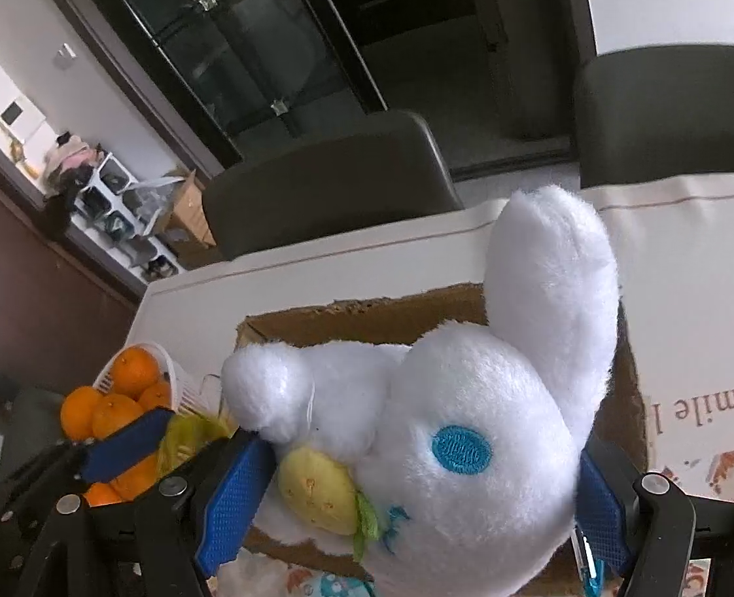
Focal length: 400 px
[INFO] Euclidean distance the spot at pixel (425, 306) to the spot at pixel (598, 250) (mm): 146
[INFO] the spot at pixel (598, 250) distance from lens (mm): 76
[INFO] lens-to-spot at pixel (123, 467) distance (mm): 155
[INFO] nearer the camera, the spot at pixel (607, 167) or the spot at pixel (208, 463): spot at pixel (208, 463)
